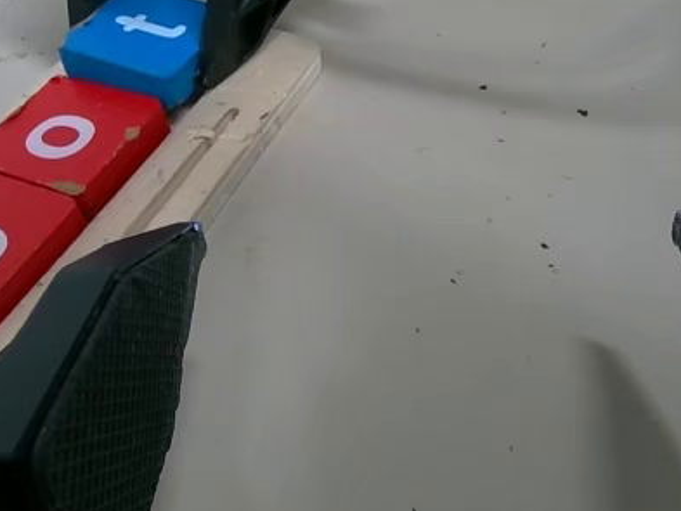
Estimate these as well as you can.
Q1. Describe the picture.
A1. A close-up from a gripper shows red and blue lettered blocks on a wooden holder beside a pale, speckled surface.

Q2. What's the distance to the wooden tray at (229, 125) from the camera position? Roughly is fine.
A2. Around 16 cm.

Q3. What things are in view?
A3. Letter blocks, a wooden holder, black gripper fingers, a pale surface

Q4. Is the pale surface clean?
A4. No, it has small dark specks scattered over it.

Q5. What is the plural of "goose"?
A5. Geese

